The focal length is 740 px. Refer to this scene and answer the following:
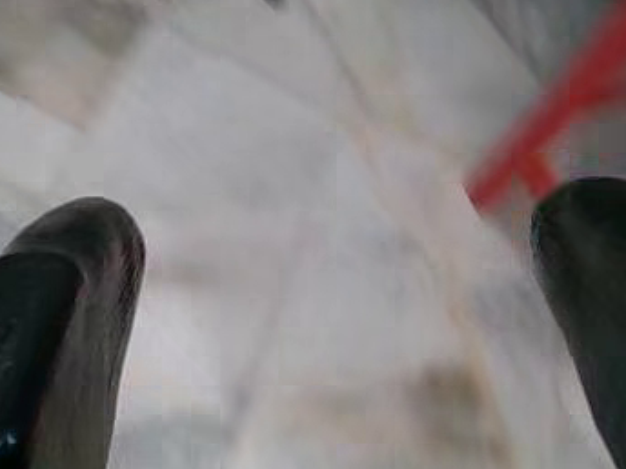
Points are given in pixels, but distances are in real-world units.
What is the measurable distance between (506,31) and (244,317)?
0.605 metres

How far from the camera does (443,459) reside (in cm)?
80.2

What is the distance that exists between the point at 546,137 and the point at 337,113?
0.282 meters

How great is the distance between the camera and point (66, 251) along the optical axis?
7.2cm

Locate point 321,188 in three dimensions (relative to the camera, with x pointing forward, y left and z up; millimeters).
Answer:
(940, -8, 58)

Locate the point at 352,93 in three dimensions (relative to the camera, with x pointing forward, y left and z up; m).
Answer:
(1.024, -0.051, 0.193)

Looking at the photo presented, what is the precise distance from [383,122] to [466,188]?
140 millimetres

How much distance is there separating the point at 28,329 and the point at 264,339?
782 mm

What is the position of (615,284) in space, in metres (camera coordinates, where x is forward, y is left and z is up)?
(0.085, -0.033, -0.005)

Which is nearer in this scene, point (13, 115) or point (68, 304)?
point (68, 304)

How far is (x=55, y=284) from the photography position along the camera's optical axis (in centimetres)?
6.6

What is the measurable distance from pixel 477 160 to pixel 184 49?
0.427 metres

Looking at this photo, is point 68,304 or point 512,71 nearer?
point 68,304

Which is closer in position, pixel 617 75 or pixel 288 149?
pixel 617 75

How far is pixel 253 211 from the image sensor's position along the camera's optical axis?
90.9 cm

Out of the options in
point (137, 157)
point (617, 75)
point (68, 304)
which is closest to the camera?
point (68, 304)

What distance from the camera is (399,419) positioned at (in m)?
0.815

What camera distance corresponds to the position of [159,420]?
30.24 inches

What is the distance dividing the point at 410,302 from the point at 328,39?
1.370 ft

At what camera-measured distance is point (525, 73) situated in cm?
108.4

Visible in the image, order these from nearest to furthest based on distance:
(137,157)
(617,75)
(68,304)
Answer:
(68,304)
(617,75)
(137,157)

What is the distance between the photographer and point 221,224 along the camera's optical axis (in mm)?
893

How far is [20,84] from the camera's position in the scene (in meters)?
0.956
